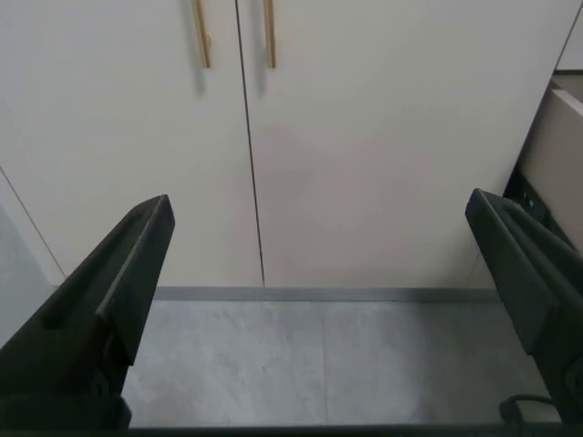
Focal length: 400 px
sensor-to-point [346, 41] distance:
18.5 in
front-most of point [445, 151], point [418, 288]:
point [445, 151]
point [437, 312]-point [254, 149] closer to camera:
point [254, 149]
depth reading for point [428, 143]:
21.9 in
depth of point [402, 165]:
22.9 in
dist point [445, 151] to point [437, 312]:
15.7 in
